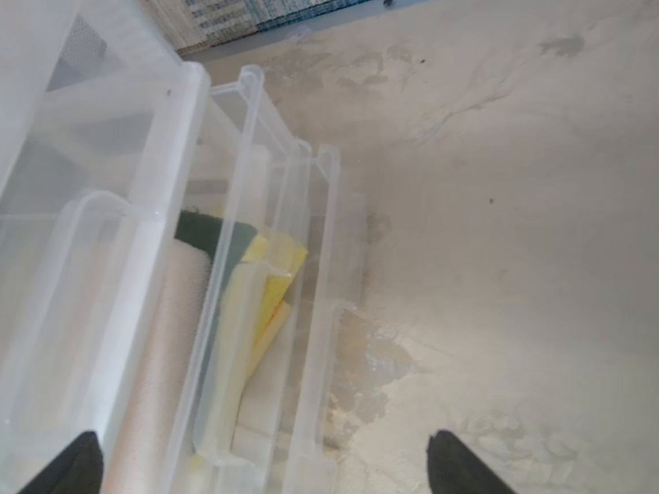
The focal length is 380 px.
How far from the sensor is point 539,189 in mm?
249

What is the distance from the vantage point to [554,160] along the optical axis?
252mm

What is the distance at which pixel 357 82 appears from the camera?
1.058ft

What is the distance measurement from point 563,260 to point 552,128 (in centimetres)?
8.0

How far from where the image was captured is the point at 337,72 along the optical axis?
1.096 feet

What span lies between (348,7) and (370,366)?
324 millimetres

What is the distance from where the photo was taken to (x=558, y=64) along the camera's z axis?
0.272m

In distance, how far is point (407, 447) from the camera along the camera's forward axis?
22.2 centimetres

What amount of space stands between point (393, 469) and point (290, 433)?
6.3 centimetres

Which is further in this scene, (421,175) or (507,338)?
(421,175)

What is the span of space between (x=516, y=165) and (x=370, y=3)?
0.215 meters

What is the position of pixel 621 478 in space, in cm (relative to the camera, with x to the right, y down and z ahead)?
(12.6, 9.5, 19.6)

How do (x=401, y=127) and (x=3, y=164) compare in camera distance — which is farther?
(x=401, y=127)

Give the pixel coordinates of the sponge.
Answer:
(272,268)

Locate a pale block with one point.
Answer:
(175, 328)

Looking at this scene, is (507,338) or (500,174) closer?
(507,338)

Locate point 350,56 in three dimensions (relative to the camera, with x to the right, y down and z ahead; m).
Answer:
(0.015, -0.152, 0.335)

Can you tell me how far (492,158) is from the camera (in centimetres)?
26.4

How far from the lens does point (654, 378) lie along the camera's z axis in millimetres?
205
